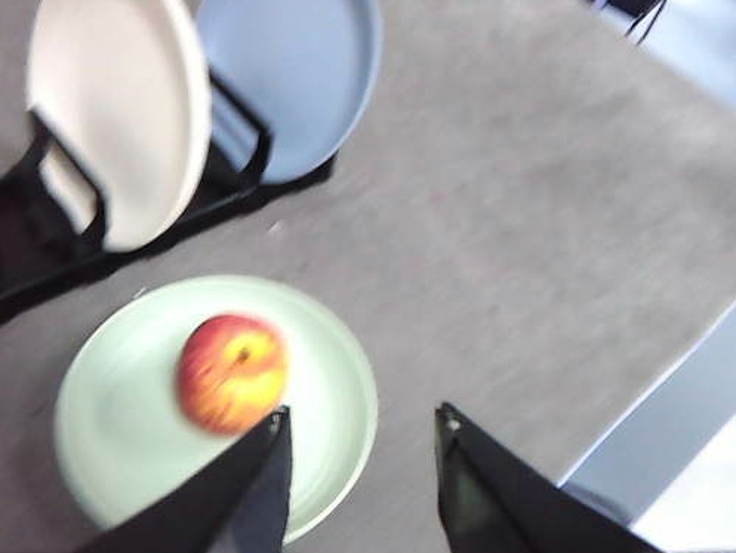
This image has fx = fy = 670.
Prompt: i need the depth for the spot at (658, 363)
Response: ~57.5 cm

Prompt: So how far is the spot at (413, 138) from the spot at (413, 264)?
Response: ~17.1 cm

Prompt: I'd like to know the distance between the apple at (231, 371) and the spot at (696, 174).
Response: ~59.9 cm

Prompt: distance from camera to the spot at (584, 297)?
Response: ~60.5 cm

